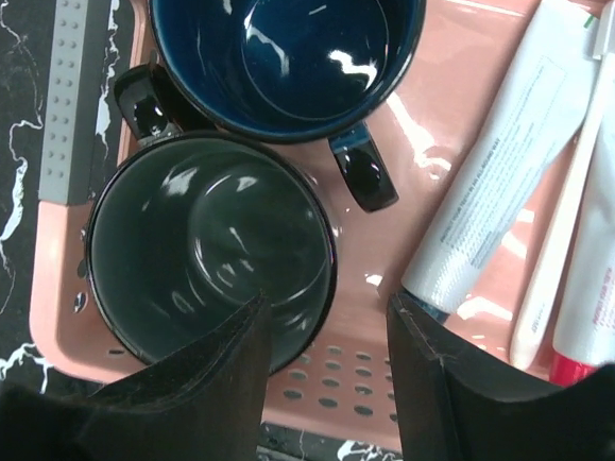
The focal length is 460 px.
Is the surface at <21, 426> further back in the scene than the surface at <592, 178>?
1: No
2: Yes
1
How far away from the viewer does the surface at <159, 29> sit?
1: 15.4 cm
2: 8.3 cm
1
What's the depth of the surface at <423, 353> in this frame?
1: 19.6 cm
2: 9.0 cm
2
